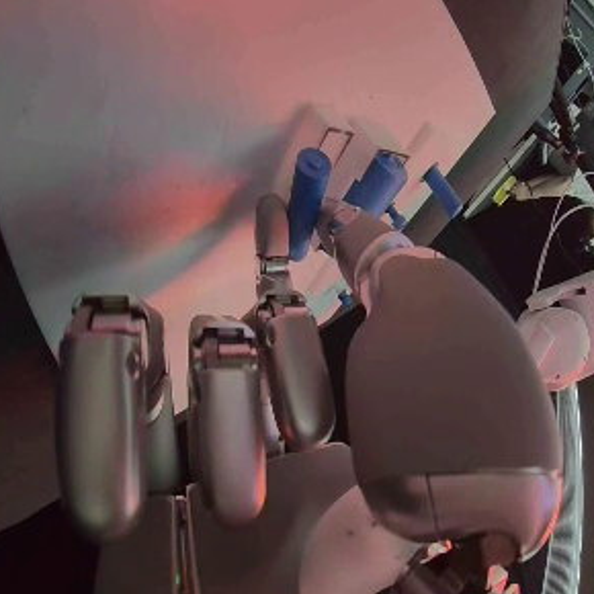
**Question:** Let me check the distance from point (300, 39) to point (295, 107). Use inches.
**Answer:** They're about 0.9in apart.

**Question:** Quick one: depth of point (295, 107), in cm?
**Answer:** It's roughly 9.8cm from the lens.

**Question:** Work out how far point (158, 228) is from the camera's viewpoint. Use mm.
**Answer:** That's 101mm.

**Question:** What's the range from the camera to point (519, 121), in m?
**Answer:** 0.346m.

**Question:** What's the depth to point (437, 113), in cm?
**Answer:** The camera is 16.2cm from point (437, 113).

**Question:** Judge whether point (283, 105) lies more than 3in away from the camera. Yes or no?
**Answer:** Yes.

